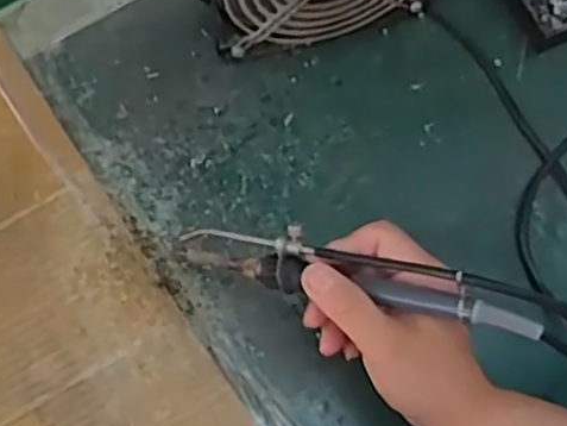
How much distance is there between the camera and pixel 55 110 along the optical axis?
1.697 feet

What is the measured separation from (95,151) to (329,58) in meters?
0.16

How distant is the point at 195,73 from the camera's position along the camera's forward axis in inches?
20.96

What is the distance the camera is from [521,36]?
1.756 ft

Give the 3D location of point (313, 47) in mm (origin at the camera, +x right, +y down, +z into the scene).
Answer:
(18, -106, 540)

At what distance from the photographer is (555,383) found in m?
0.42

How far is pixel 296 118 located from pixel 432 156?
8.8 centimetres

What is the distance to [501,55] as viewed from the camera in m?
0.54

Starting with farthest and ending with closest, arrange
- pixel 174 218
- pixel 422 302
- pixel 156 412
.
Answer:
pixel 174 218
pixel 156 412
pixel 422 302

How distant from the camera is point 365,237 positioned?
1.386 ft

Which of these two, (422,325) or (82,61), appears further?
(82,61)

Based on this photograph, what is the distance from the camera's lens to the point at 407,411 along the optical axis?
40.6cm

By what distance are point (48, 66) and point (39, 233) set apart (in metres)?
0.12

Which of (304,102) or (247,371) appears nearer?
(247,371)

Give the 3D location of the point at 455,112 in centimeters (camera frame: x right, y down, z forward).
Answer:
(10.7, -6.2, 52.3)

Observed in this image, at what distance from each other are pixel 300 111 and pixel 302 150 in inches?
1.09

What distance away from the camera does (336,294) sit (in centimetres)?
40.5

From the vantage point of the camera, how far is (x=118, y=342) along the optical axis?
456 mm

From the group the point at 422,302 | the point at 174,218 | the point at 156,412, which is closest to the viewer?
the point at 422,302

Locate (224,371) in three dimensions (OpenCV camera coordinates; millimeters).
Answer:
(-34, 90, 455)

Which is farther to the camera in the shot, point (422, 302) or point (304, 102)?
point (304, 102)

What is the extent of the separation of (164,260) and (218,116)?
0.10 meters

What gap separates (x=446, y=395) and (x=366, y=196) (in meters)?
0.15
